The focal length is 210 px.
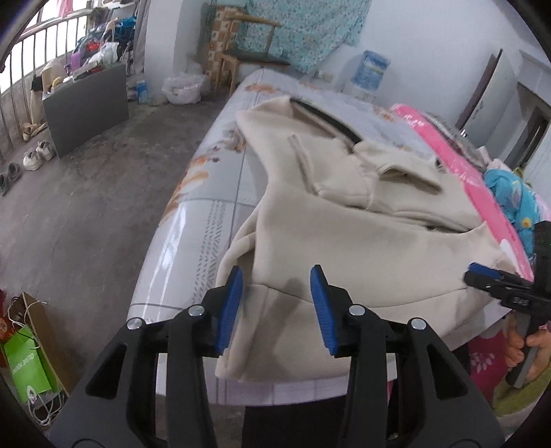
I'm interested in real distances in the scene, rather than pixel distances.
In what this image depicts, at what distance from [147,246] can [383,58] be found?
83.50 inches

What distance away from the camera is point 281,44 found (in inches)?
55.41

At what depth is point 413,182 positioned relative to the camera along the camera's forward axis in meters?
0.286

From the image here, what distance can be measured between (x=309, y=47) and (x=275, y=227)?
202.8 centimetres

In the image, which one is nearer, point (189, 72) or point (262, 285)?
point (262, 285)

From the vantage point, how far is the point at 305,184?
203 millimetres

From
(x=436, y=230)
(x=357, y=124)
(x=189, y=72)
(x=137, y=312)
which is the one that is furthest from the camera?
(x=189, y=72)

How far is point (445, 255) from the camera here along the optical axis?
0.198 m

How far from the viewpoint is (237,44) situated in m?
1.382

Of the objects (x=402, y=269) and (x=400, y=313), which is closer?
(x=400, y=313)

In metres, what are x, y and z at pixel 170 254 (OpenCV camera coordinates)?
(-0.080, 0.026, 0.145)

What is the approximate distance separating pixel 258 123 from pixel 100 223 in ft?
2.438

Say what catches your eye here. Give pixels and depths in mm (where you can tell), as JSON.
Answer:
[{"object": "hoodie", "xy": [362, 248], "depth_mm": 173}, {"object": "bed", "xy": [207, 193], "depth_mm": 185}, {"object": "green bag", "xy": [29, 365]}]

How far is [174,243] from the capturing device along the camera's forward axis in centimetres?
15.1

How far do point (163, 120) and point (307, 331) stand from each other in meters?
1.381

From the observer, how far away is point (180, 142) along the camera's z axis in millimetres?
977

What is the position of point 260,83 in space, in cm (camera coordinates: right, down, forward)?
(-4.2, -33.5, 44.1)

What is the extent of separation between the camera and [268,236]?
14.4 cm
